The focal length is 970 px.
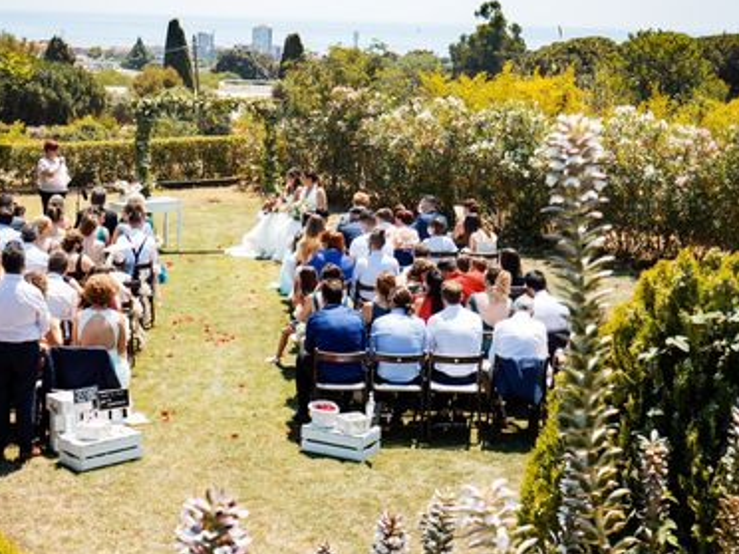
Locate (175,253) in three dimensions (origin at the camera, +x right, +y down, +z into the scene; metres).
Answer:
(-3.81, -0.46, 18.80)

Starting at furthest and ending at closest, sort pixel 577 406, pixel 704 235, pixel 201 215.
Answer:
pixel 201 215 → pixel 704 235 → pixel 577 406

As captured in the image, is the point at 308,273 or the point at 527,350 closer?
the point at 527,350

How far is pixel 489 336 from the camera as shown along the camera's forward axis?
36.2 feet

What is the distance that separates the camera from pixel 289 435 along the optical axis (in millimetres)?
9908

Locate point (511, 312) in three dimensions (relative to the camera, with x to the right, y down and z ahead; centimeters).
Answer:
(161, 40, 1130)

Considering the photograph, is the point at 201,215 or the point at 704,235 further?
the point at 201,215

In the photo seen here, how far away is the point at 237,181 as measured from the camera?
29.0 meters

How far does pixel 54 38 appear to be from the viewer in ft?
193

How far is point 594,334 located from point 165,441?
8.18 metres

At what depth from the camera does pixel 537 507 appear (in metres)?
5.18

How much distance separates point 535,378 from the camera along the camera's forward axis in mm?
9940

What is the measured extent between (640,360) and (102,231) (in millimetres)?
10058

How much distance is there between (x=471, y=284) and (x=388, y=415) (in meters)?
2.24

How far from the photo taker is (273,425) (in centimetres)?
1017

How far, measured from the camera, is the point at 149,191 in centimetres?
2311

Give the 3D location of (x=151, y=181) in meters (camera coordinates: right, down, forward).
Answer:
(-5.73, -2.51, 25.00)

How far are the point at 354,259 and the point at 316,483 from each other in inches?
195

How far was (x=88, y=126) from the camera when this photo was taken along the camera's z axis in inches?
1355

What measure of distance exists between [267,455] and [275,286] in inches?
276

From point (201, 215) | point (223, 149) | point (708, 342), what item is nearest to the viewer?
point (708, 342)

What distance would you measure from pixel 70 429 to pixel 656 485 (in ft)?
23.4

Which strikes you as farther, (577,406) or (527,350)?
(527,350)
